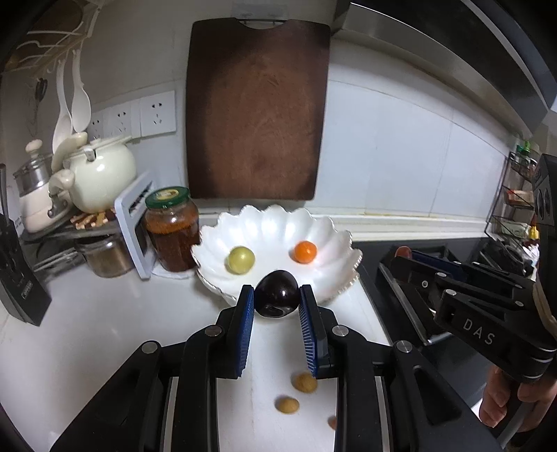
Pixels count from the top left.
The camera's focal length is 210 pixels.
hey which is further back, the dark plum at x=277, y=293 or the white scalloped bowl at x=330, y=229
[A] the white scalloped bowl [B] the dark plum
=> A
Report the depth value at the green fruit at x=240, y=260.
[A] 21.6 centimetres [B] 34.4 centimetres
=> B
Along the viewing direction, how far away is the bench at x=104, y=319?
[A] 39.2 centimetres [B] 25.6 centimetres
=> B
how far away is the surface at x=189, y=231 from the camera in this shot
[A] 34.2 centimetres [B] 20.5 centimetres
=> A
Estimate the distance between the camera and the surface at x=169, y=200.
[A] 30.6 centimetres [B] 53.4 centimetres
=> A
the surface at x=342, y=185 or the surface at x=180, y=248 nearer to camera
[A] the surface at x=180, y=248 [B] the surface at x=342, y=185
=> A
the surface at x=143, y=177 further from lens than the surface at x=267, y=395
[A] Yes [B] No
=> A
